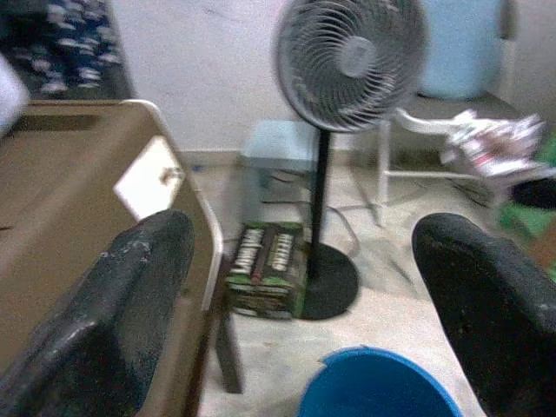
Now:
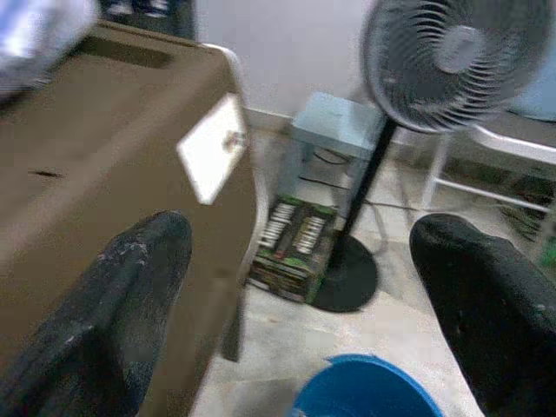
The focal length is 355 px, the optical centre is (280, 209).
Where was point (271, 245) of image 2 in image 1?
[248, 271]
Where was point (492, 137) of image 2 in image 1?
[422, 123]
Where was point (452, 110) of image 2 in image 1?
[367, 108]
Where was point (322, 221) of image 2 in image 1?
[291, 237]
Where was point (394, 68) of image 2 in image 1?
[308, 84]
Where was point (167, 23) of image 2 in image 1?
[101, 90]
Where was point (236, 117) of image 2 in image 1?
[168, 155]
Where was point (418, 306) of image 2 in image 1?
[401, 294]
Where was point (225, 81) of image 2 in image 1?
[150, 126]
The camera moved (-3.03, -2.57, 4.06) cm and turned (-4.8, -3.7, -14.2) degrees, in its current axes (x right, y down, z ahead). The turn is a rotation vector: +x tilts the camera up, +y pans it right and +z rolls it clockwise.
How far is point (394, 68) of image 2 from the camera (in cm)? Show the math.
Match in image 1: (308, 84)
Lens distortion: small
Without the rotation = (308, 84) rotated by (4.8, 3.7, 14.2) degrees = (367, 63)
Shift in x = 367 - 394 = -27 px
Pixels from centre = 367 - 280 = 87 px
Depth = (focal length * move right - pixels from centre * move ahead) / shift = (355 * (-3.03) - 87 * 4.06) / (-27) = (-1075.65 - 353.22) / (-27) = -1428.87 / (-27) = 52.9 cm
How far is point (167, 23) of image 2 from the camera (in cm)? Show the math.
Match in image 1: (101, 90)
Lens distortion: small
Without the rotation = (101, 90) rotated by (4.8, 3.7, 14.2) degrees = (161, 21)
Shift in x = 161 - 167 = -6 px, too small to triangulate
Depth by eye: about 107.5 cm
